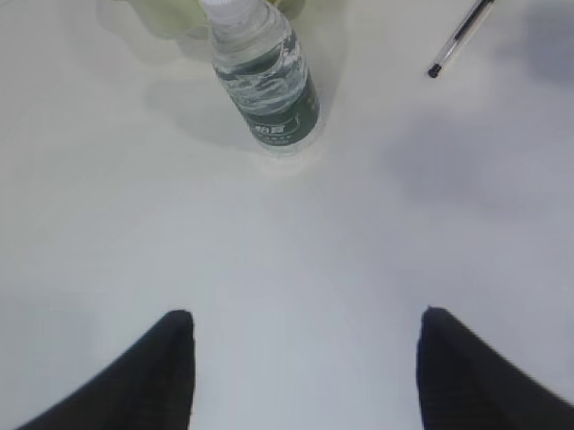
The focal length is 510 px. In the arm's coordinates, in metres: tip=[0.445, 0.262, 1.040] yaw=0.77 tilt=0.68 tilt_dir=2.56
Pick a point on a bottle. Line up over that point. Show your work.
Bottle: pixel (260, 67)
Spot straight below the gripper: (364, 362)
Error right in the image ≈ -0.049 m
Error up in the image ≈ 0.170 m
Image right, in the arm's axes = (cos(yaw), sin(yaw)) = (cos(0.77), sin(0.77)) = (0.718, 0.696)
Image up, in the arm's axes = (-sin(yaw), cos(yaw)) = (-0.696, 0.718)
Move = error right × image right + error up × image up = -0.049 × (0.718, 0.696) + 0.170 × (-0.696, 0.718) = (-0.154, 0.088) m
Goal = tip + move = (0.445, 0.262) + (-0.154, 0.088) = (0.291, 0.350) m
Distance to move = √((-0.154)² + 0.088²) = 0.177 m
Lined up to begin with (within 0.02 m)? 0.177 ≥ 0.02, so no
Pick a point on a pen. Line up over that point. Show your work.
Pen: pixel (478, 13)
Spot straight below the gripper: (364, 362)
Error right in the image ≈ 0.105 m
Error up in the image ≈ 0.283 m
Image right, in the arm's axes = (cos(yaw), sin(yaw)) = (cos(0.77), sin(0.77)) = (0.718, 0.696)
Image up, in the arm's axes = (-sin(yaw), cos(yaw)) = (-0.696, 0.718)
Move = error right × image right + error up × image up = 0.105 × (0.718, 0.696) + 0.283 × (-0.696, 0.718) = (-0.122, 0.276) m
Goal = tip + move = (0.445, 0.262) + (-0.122, 0.276) = (0.323, 0.538) m
Distance to move = √((-0.122)² + 0.276²) = 0.302 m
Lined up to begin with (within 0.02 m)? 0.302 ≥ 0.02, so no
